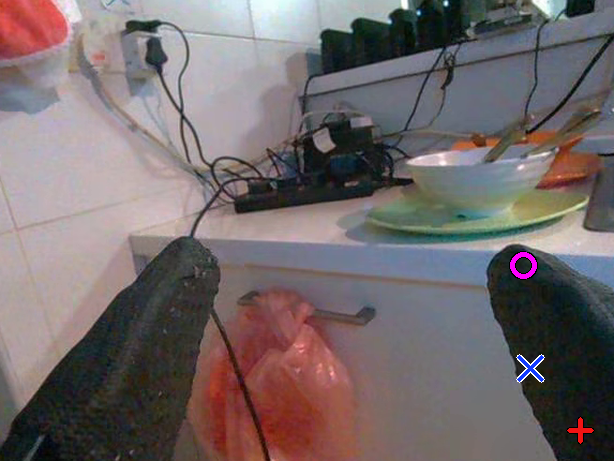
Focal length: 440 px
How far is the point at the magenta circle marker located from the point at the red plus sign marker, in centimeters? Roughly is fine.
3 centimetres.

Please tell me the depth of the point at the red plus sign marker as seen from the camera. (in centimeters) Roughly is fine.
7 centimetres.

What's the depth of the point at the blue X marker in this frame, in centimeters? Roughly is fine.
8 centimetres.

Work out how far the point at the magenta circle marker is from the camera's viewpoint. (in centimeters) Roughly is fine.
9 centimetres.

